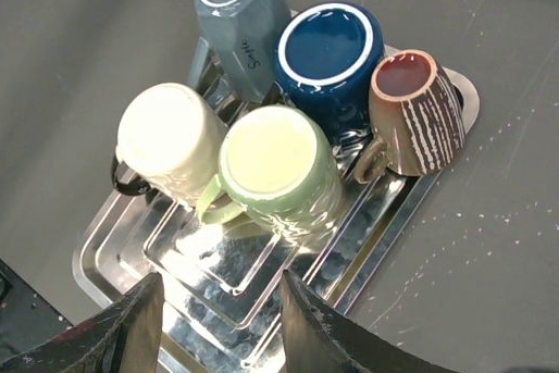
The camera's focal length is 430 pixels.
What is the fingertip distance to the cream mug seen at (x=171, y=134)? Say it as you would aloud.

twenty-two centimetres

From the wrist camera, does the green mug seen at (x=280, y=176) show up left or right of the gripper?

right

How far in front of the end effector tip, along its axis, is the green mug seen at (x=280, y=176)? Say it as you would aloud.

fourteen centimetres

